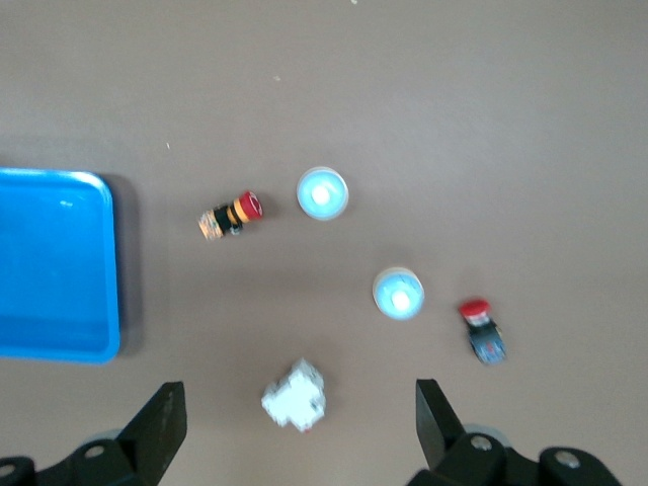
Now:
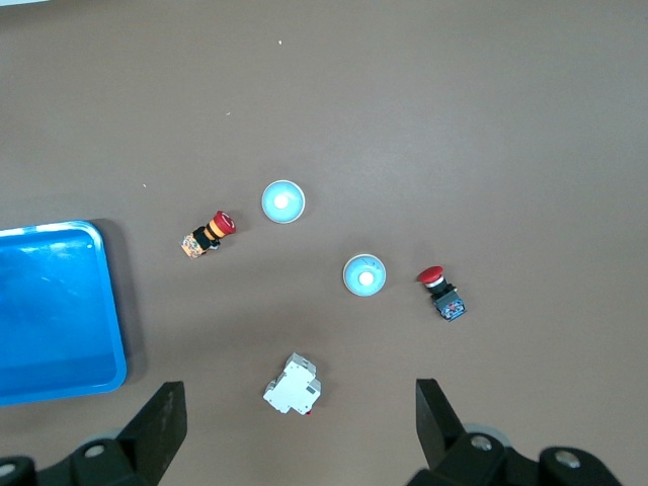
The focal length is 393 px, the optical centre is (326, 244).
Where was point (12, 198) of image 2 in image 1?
[20, 134]
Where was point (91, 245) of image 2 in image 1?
[100, 202]
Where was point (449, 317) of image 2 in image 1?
[485, 361]
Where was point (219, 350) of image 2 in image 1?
[221, 343]
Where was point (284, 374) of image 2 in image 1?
[288, 383]
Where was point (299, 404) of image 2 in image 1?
[298, 418]
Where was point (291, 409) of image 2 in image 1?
[289, 422]
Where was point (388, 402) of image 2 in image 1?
[395, 433]
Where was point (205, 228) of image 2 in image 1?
[228, 208]
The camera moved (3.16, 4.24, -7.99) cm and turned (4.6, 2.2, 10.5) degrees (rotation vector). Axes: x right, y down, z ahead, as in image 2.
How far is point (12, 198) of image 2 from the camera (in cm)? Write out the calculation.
In image 1: (20, 134)
Lens distortion: small
Corrected for the turn = (20, 134) rotated by (-4.6, -2.2, -10.5) degrees = (-13, 224)
Parallax in y = 224 - 198 = 26 px
Pixels from centre = 224 - 244 = -20 px
Depth = (focal length * move down - pixels from centre * move ahead) / parallax = (393 * 4.24 - (-20) * (-7.99)) / 26 = (1666.32 - 159.8) / 26 = 1506.52 / 26 = 57.9 cm
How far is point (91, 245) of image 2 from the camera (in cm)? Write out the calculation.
In image 1: (100, 202)
Lens distortion: small
Corrected for the turn = (100, 202) rotated by (-4.6, -2.2, -10.5) degrees = (79, 277)
Parallax in y = 277 - 245 = 32 px
Pixels from centre = 277 - 244 = 33 px
Depth = (focal length * move down - pixels from centre * move ahead) / parallax = (393 * 4.24 - 33 * (-7.99)) / 32 = (1666.32 - (-263.67)) / 32 = 1929.99 / 32 = 60.3 cm
